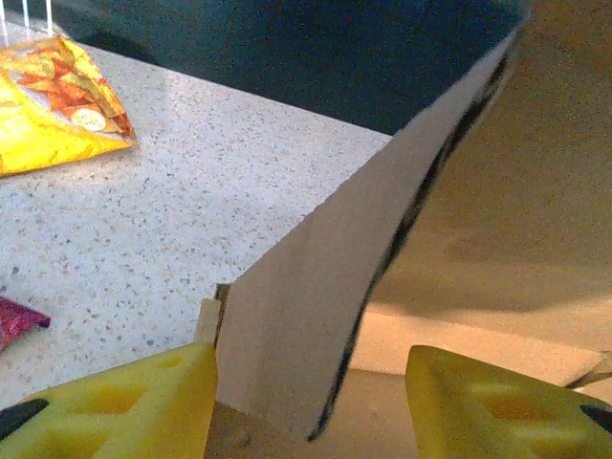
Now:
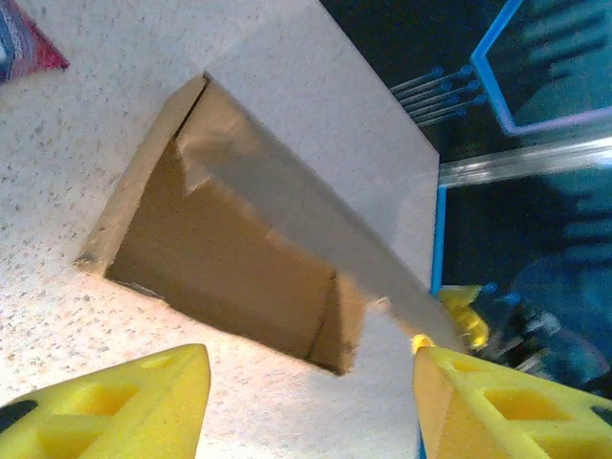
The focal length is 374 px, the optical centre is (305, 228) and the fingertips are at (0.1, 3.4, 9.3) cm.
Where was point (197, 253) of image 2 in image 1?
out of view
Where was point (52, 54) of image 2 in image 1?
[16, 318]
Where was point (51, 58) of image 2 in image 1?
[16, 324]
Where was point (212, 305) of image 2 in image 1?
out of view
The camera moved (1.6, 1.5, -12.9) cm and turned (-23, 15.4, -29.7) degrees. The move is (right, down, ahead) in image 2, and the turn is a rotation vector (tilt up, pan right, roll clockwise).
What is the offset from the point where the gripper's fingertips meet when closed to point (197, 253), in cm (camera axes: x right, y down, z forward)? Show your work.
In image 1: out of view, so can't triangulate
Depth ≈ 32.9 cm
Right of the camera = (x - centre x) * depth / focal length = (197 - 305) * 32.9 / 374 = -9.5 cm
Down from the camera = (y - centre y) * depth / focal length = (253 - 228) * 32.9 / 374 = 2.2 cm
From the fingertips = (right, down, depth) - fingertips = (-9.5, 2.2, 32.9) - (0.1, 3.4, 9.3) = (-9.6, -1.2, 23.6) cm
Is that point where the fingertips would close? no
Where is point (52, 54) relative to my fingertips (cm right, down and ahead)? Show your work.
In image 1: (16, 318)
Lens distortion: small
Corrected for the turn = (16, 318) rotated by (23, -15.4, 29.7) degrees = (-192, -81)
Shift in x = -192 - 52 = -244 px
Pixels from centre = -192 - 305 = -497 px
Depth = (focal length * move right - pixels from centre * move ahead) / shift = (374 * 1.6 - (-497) * (-12.9)) / (-244) = (598.4 - 6411.3) / (-244) = -5812.9 / (-244) = 23.8 cm
Right of the camera ≈ -16.4 cm
Down from the camera ≈ -11.2 cm
From the fingertips = (right, down, depth) - fingertips = (-16.4, -11.2, 23.8) - (0.1, 3.4, 9.3) = (-16.5, -14.6, 14.5) cm
Is that point where the fingertips would close? no
